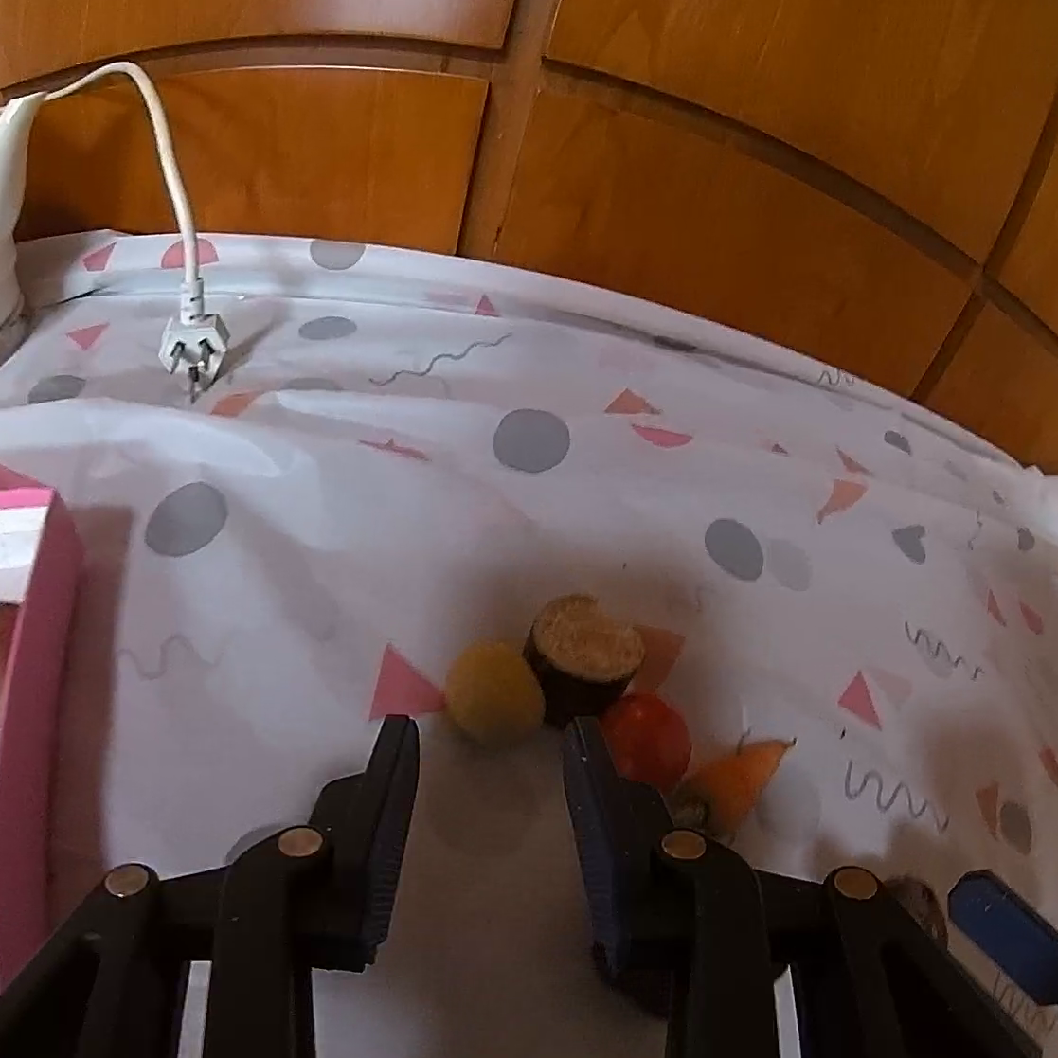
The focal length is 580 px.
(1) If the carrot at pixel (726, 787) were stacked directly on top of the yellow-green round fruit at pixel (494, 697), which way would the carrot have to shift sideways in the image: right or left?
Options: left | right
Solution: left
(2) Hit the carrot sideways toward the farthest side edge of the frame. Which way is that, left or right?
Options: left | right
Solution: left
